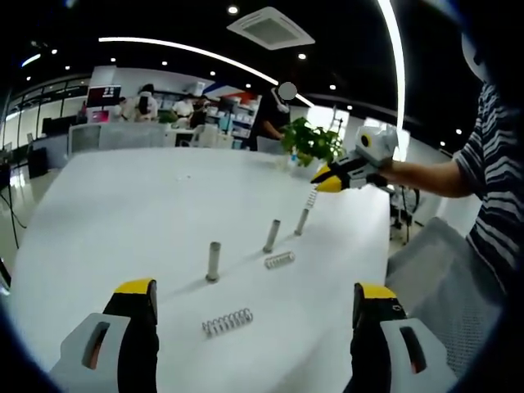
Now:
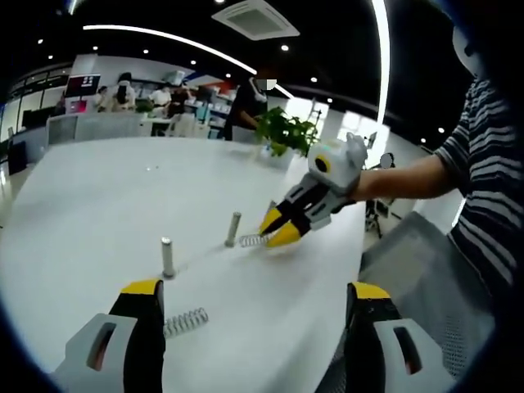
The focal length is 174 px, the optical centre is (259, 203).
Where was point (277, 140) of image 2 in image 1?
[302, 150]
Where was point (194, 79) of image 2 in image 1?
[215, 90]
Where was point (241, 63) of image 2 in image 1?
[260, 73]
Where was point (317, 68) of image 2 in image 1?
[335, 76]
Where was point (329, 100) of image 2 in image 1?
[349, 107]
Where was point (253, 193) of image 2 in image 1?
[284, 203]
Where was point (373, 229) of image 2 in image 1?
[397, 239]
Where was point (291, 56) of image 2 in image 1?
[309, 65]
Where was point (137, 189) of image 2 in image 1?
[172, 197]
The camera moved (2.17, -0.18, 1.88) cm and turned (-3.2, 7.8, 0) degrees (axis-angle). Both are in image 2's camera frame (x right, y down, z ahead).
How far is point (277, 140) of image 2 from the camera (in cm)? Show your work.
Same point in image 1: (302, 150)
Lens distortion: small
Corrected for the turn = (302, 150) rotated by (3.2, -7.8, 0) degrees = (278, 141)
Disparity in x = 278 - 277 = 1 px, too small to triangulate
Depth by eye ≈ 87.1 cm
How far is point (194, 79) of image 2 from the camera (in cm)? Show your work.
Same point in image 1: (215, 90)
Lens distortion: too large to triangulate
Depth by eye ≈ 377.3 cm
